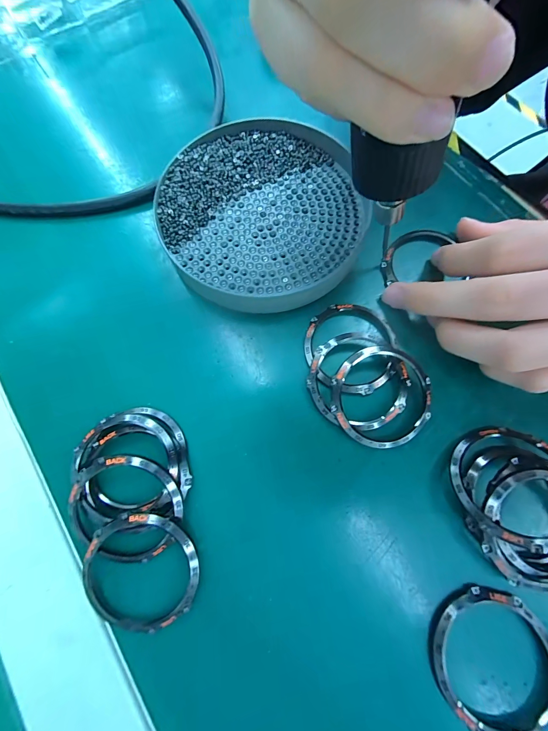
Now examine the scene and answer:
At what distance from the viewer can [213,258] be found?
16.2 centimetres

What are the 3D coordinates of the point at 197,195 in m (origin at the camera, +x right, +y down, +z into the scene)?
(-0.043, -0.095, 0.166)

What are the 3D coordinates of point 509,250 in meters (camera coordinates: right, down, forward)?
(0.094, -0.046, 0.119)

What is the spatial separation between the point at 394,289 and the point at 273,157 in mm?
106

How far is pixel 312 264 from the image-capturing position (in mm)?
160

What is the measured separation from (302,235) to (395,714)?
309 mm

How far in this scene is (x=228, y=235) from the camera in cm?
16.6

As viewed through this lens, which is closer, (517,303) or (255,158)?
(517,303)

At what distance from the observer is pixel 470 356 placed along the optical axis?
13.1cm

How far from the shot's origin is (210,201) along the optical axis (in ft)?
0.551

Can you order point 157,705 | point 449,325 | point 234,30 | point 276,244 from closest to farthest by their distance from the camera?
point 449,325
point 276,244
point 157,705
point 234,30

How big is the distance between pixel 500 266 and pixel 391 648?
31.4cm

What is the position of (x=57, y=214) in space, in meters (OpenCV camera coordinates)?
(-0.129, -0.090, 0.177)

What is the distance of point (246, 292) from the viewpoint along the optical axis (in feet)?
0.514

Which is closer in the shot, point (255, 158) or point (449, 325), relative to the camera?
point (449, 325)

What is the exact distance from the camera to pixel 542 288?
11.2 centimetres

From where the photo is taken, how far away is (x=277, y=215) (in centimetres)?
16.8

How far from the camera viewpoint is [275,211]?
0.555ft

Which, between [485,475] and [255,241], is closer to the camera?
[485,475]

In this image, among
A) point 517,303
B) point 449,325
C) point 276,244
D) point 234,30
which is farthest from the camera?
point 234,30

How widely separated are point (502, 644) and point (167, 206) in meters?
0.266

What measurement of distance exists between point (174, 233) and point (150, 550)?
0.156 meters

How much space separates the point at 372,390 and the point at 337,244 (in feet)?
0.268
